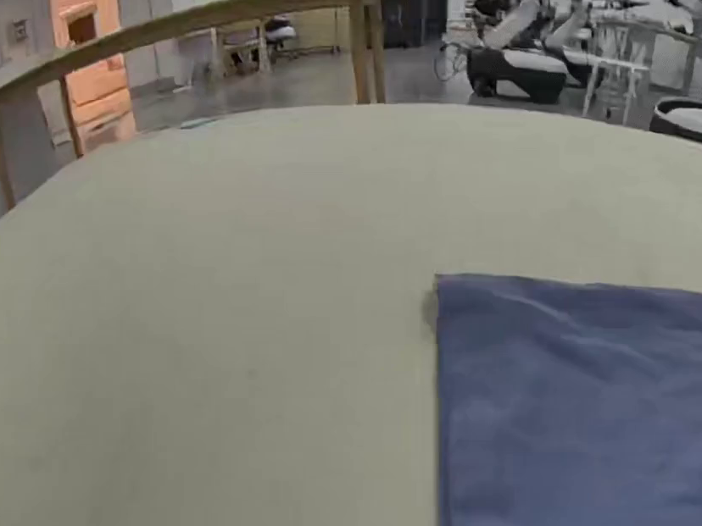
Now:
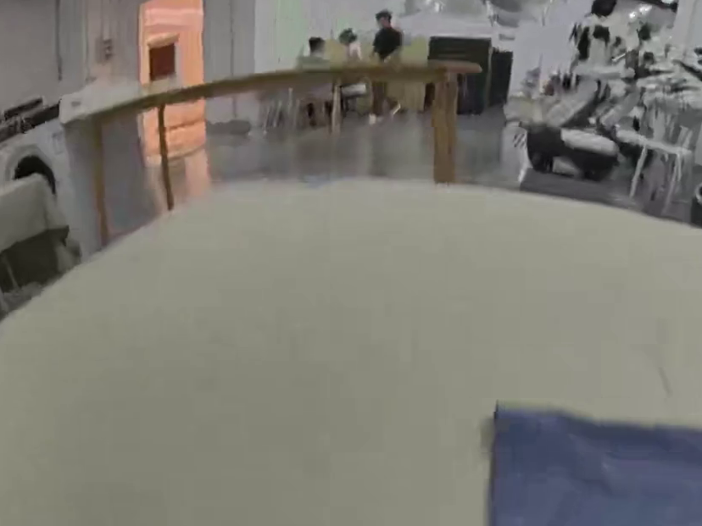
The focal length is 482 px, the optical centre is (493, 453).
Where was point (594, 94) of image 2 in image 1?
[537, 14]
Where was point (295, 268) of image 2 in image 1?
[133, 232]
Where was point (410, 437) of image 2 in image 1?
out of view
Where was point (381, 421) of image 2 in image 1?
[172, 495]
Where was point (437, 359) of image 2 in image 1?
[282, 351]
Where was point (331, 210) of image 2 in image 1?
[208, 149]
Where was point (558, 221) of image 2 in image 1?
[495, 129]
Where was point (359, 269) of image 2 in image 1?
[210, 218]
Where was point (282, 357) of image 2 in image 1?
[68, 380]
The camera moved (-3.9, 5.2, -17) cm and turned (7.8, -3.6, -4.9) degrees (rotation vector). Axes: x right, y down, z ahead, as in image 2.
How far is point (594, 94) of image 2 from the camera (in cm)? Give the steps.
Match in image 1: (537, 14)
Lens distortion: too large to triangulate
Depth by eye: about 286.4 cm
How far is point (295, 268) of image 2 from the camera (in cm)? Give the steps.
Match in image 1: (133, 232)
Lens distortion: too large to triangulate
Depth by eye: about 54.1 cm
